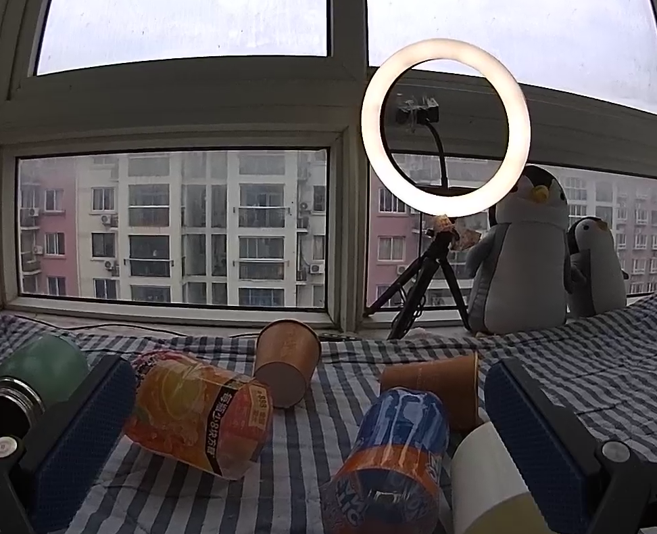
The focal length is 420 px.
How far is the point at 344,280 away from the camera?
71.5 centimetres

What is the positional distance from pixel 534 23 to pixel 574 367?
0.72 metres

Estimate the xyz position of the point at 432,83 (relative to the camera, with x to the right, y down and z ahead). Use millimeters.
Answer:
(180, -307, 645)

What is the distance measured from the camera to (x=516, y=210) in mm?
661

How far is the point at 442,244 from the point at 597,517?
604 mm

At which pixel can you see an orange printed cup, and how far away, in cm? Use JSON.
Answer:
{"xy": [198, 411], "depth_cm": 26.2}

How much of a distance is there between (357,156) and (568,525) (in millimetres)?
663

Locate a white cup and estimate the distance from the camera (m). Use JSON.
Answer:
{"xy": [498, 513], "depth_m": 0.160}

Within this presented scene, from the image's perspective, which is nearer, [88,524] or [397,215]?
[88,524]

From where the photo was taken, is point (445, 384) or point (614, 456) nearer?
point (614, 456)

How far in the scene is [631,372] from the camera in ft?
1.39

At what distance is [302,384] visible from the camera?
0.40 metres

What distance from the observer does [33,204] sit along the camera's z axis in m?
0.70

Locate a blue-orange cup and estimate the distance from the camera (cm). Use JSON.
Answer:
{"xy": [390, 473], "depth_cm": 20.3}

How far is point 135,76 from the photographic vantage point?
2.044 feet

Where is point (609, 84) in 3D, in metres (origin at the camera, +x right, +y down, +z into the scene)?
(0.680, -0.416, 0.760)

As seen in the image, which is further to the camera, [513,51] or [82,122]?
[513,51]

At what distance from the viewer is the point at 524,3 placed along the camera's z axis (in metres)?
0.71

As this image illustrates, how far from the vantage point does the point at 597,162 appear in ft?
2.40

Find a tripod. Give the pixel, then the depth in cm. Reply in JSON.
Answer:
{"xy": [434, 252], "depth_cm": 64.6}

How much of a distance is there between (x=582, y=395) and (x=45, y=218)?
95.2 centimetres
